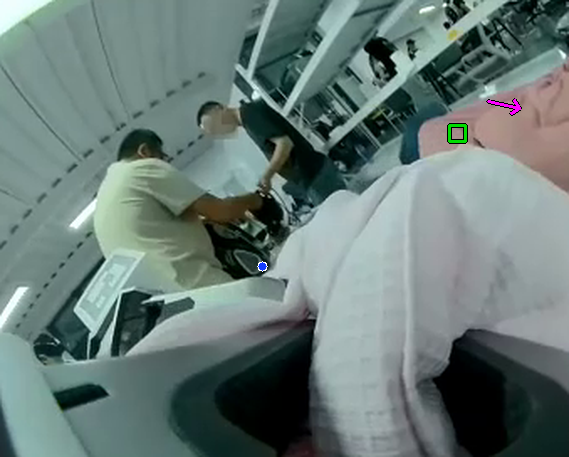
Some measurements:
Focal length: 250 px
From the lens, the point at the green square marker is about 0.39 meters away.
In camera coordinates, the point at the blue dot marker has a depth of 1.22 meters.
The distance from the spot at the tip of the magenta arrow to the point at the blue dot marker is 1.13 meters.
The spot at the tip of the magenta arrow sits 0.27 meters from the camera.
